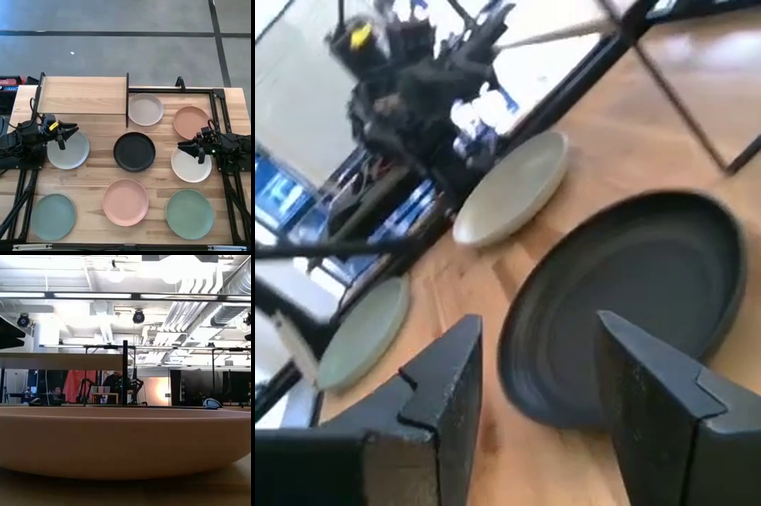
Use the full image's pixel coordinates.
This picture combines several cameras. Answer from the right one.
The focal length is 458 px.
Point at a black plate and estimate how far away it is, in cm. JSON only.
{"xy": [634, 304], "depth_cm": 32.7}
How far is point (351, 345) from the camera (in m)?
0.69
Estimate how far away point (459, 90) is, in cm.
51.9
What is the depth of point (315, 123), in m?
3.09
